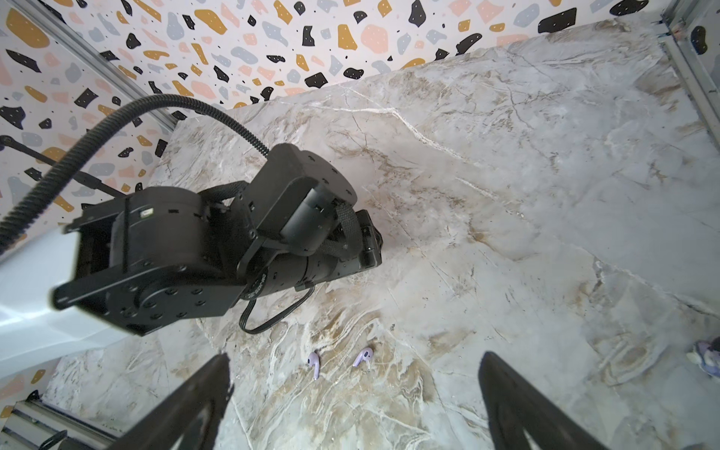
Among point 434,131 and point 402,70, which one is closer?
point 434,131

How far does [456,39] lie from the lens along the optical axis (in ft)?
1.683

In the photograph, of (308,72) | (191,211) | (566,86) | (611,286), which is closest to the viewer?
(191,211)

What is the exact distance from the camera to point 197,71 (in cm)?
64.8

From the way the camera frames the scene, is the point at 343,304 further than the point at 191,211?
Yes

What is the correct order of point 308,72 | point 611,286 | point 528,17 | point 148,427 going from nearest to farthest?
point 148,427
point 611,286
point 528,17
point 308,72

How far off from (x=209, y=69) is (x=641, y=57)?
867 mm

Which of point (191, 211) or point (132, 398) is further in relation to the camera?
point (132, 398)

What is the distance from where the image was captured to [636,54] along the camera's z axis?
399 mm

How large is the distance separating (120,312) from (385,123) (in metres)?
0.474

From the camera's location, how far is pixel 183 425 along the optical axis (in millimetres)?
69

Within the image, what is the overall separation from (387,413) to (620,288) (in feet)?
0.991

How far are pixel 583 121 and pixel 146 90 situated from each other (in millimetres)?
1040

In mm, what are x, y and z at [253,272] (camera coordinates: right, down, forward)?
(-81, 34, 190)

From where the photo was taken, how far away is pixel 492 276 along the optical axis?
1.108ft

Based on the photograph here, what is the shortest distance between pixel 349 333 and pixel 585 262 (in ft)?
1.021

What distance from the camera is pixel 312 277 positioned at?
0.260 metres

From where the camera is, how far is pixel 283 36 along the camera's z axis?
55.0 cm

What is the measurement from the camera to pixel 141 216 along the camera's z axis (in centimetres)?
15.9

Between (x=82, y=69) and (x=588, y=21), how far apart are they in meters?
1.128

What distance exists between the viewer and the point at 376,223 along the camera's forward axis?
422mm

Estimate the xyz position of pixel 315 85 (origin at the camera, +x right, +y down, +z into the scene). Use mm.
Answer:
(-116, -337, 645)

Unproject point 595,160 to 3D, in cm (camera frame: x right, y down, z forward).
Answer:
(32.6, -8.4, 35.5)
